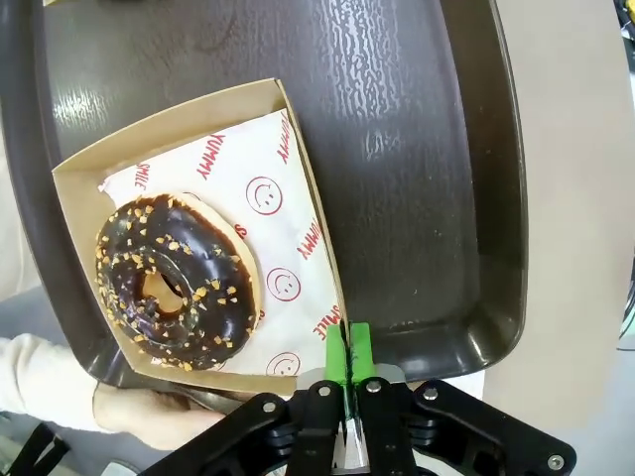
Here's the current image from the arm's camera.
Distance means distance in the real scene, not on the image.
The spot at column 576, row 72 and the spot at column 476, row 388 are 0.42 metres apart.
The camera is separated from the spot at column 57, row 439 by 2.34 metres.
With the spot at column 521, row 460 set to zero depth, the spot at column 476, row 388 sits at 0.36 metres.
The spot at column 528, row 51 and the spot at column 565, row 254 differ in depth, and the closer of them is the spot at column 528, row 51.
From where the picture was taken, the spot at column 576, row 72 is about 0.30 metres away.
